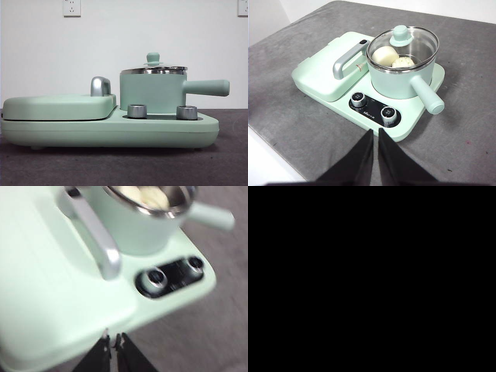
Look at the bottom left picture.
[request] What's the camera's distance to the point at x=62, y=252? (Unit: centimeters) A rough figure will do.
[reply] 33 cm.
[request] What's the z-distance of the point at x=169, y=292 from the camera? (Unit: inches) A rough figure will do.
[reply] 16 in.
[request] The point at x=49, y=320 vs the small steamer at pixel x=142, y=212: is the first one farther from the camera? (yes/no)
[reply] No.
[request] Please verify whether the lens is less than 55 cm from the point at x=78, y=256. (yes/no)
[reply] Yes.
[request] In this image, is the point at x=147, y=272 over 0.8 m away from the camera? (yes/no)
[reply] No.
